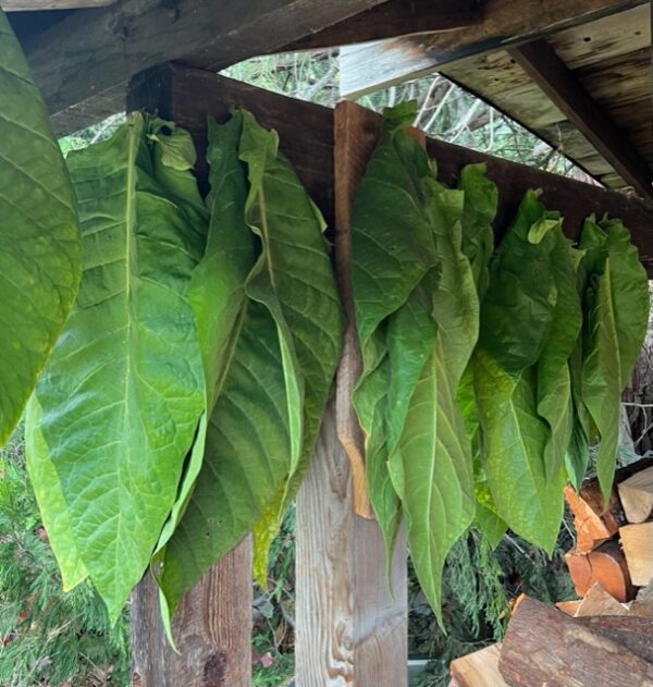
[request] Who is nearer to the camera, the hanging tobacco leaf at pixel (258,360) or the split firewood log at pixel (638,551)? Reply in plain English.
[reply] The hanging tobacco leaf, by the look of it.
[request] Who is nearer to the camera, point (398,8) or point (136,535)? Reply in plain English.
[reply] Point (136,535), by the look of it.
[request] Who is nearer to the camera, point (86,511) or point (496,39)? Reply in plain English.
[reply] Point (86,511), by the look of it.
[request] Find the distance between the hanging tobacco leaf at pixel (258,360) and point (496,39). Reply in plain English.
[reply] Somewhere around 2.2 feet.
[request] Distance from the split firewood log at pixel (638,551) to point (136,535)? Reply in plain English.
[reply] Approximately 4.6 feet.
